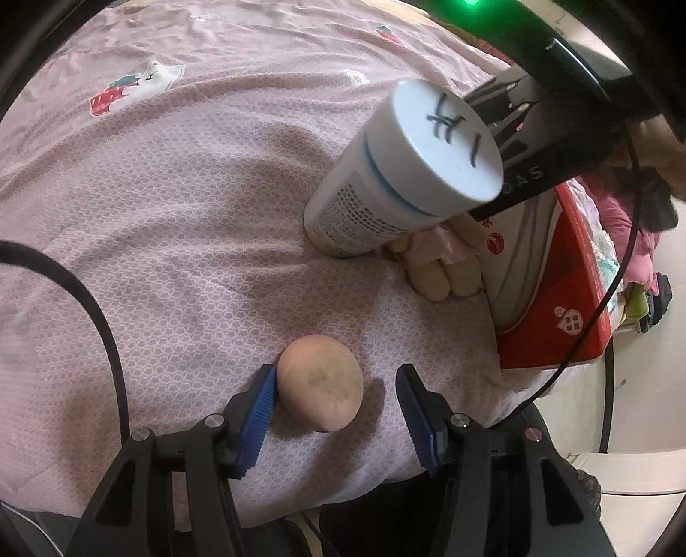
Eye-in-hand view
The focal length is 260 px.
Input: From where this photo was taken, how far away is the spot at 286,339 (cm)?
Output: approx. 12.4 cm
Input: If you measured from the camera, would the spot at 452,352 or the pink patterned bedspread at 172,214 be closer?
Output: the pink patterned bedspread at 172,214
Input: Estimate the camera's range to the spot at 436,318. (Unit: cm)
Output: approx. 15.9 cm
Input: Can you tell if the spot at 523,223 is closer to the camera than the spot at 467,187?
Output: no
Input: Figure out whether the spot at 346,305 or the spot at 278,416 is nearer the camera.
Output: the spot at 278,416
